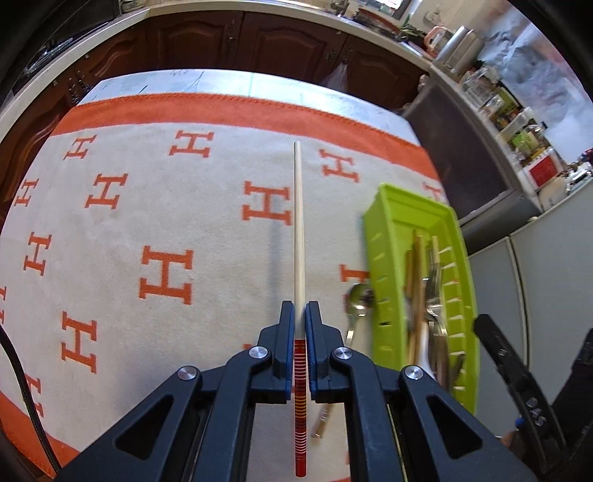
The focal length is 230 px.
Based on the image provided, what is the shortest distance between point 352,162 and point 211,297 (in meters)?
0.228

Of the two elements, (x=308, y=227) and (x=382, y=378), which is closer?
(x=382, y=378)

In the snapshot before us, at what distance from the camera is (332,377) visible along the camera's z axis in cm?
7.2

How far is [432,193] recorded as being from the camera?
0.990ft

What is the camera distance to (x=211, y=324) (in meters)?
0.159

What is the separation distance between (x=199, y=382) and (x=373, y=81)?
1022 mm

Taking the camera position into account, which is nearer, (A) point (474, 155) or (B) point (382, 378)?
(B) point (382, 378)

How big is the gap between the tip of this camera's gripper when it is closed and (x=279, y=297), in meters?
0.053

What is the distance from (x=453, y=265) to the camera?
0.219m

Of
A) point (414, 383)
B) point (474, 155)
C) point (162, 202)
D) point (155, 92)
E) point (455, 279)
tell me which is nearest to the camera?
point (414, 383)

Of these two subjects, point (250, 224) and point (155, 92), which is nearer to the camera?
point (250, 224)

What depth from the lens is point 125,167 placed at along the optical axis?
0.183m

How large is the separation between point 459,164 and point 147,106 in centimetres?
79.8

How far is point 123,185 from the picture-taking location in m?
0.176

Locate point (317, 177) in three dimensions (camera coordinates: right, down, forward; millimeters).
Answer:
(25, -81, 242)

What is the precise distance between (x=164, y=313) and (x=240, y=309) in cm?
6.1

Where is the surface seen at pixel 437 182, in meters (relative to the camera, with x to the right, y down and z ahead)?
(0.243, -0.117, 0.322)

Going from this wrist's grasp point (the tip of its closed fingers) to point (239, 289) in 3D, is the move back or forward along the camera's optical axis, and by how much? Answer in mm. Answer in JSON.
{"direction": "forward", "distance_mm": 45}

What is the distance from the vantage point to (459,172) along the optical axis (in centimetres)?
54.7

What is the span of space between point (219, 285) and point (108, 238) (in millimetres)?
117

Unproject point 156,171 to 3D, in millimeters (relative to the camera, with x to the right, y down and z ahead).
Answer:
(-141, -82, 191)

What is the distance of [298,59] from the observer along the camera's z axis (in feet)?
2.008

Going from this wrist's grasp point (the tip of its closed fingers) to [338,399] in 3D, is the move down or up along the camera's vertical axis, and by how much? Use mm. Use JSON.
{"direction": "down", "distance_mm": 18}

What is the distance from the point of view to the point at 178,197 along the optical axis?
0.620ft

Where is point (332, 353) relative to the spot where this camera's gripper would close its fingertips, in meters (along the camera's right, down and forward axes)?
(0.015, 0.004, -0.050)

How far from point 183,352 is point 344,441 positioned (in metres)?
0.156

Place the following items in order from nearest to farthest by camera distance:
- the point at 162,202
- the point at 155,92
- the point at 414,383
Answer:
the point at 414,383 → the point at 162,202 → the point at 155,92
